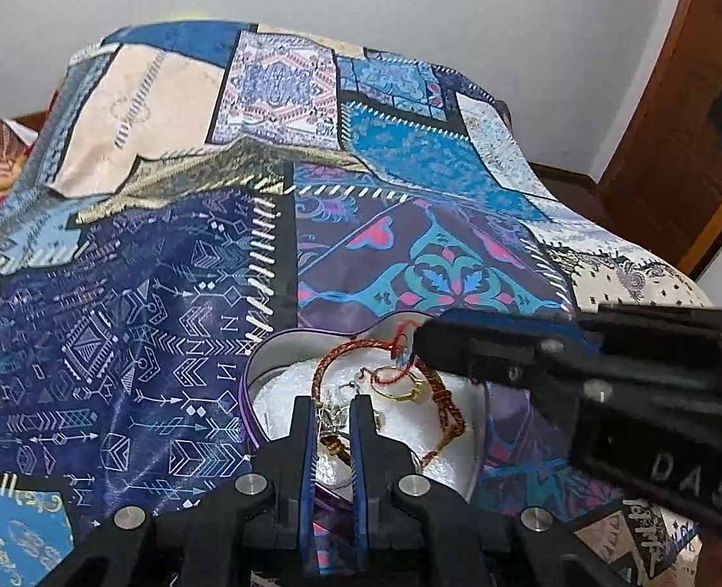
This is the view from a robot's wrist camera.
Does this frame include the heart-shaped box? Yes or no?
yes
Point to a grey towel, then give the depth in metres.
I don't see a grey towel.
